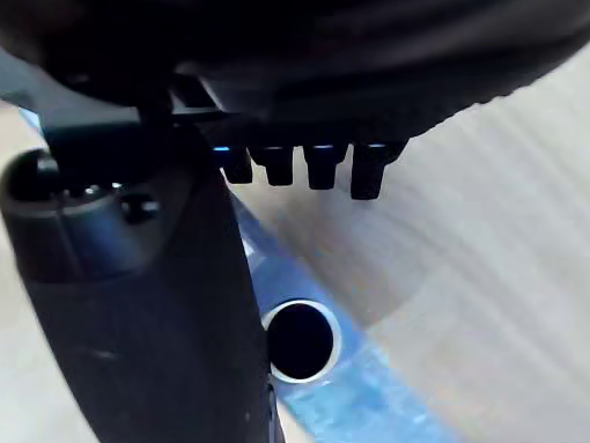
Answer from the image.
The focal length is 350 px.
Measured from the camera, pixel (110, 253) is 4 centimeters away.
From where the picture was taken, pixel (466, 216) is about 17 centimeters away.
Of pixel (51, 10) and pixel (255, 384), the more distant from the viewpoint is pixel (255, 384).
